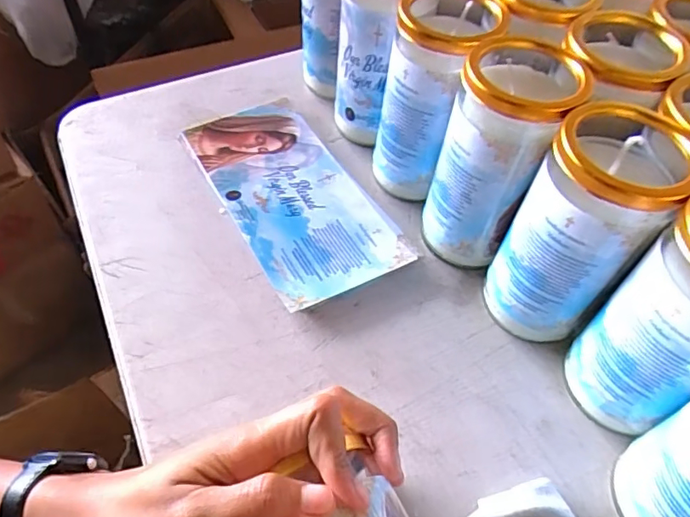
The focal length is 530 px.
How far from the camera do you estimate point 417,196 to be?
0.414m

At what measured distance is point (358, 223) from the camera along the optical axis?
1.314 ft

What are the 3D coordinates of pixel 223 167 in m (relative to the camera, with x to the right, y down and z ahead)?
(-0.099, -0.074, 0.427)

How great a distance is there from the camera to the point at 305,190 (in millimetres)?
418

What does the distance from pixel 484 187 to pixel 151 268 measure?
0.768 feet

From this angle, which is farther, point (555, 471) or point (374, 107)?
point (374, 107)

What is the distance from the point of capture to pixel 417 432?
12.23 inches

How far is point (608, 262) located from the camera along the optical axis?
28.0 cm

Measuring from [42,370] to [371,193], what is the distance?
0.899m

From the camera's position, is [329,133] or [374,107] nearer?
[374,107]

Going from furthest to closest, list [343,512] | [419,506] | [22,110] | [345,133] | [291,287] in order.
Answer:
[22,110] → [345,133] → [291,287] → [419,506] → [343,512]

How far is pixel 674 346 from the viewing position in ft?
0.835

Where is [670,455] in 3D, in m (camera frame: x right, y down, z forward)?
(0.151, 0.091, 0.250)

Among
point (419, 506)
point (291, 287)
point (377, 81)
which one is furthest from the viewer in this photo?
point (377, 81)

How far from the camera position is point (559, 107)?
280 mm

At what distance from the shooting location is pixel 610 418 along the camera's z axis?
30.8cm

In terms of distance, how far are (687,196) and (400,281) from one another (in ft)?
0.592

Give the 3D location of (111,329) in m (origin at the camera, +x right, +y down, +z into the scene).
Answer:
(-0.155, 0.047, 0.345)

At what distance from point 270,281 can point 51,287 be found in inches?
30.89

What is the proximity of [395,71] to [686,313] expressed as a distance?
22.2cm

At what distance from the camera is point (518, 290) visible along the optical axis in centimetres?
32.5

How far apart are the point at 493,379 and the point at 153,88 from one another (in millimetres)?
401

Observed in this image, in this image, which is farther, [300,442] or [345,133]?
[345,133]
